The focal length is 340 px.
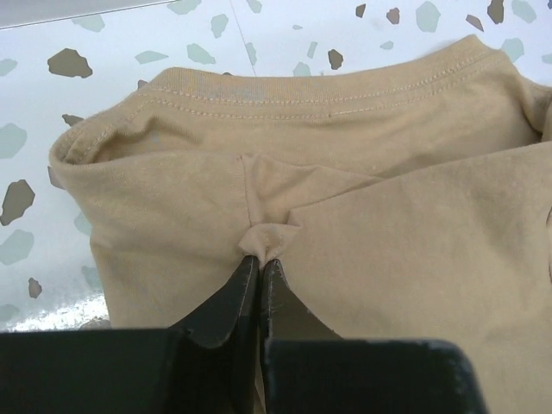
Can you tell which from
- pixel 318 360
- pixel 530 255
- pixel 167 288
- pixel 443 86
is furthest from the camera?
pixel 443 86

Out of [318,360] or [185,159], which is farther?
[185,159]

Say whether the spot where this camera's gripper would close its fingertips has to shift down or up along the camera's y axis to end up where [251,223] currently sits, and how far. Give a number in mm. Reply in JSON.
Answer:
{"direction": "up", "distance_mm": 18}

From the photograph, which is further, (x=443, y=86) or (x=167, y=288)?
(x=443, y=86)

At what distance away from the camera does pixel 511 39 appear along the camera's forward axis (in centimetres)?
20.8

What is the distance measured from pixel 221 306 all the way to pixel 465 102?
0.174m

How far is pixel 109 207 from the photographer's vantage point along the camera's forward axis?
0.456 feet

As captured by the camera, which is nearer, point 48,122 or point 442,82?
point 48,122

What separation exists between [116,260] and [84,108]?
75 millimetres

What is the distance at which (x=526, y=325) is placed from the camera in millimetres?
162

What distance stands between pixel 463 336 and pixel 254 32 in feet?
0.608

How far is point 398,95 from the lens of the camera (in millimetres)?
179

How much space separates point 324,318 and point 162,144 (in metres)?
0.109

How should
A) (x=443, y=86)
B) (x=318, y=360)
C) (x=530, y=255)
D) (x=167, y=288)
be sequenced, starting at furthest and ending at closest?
(x=443, y=86) > (x=530, y=255) > (x=167, y=288) > (x=318, y=360)

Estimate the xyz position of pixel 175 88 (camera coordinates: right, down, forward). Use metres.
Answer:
(-0.050, -0.058, 0.159)

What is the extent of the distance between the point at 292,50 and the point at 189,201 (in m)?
0.101

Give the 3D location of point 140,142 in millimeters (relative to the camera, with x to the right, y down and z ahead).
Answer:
(-66, -31, 155)

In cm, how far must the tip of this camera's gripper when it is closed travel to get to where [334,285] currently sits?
3.3

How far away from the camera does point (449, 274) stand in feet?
0.520

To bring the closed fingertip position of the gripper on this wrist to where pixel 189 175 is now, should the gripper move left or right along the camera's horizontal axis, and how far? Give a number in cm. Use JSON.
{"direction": "left", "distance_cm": 3.2}

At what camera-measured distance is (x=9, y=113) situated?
15.2 centimetres

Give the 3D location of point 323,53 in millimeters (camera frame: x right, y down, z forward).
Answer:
(23, -86, 184)

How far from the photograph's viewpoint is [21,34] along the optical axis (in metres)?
0.158

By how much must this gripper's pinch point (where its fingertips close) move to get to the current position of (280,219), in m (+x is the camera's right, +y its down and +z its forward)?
(0.008, -0.020, 0.010)

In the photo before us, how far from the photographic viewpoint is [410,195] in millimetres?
162

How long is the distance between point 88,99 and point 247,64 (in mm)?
80

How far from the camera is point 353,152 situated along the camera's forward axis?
0.564ft
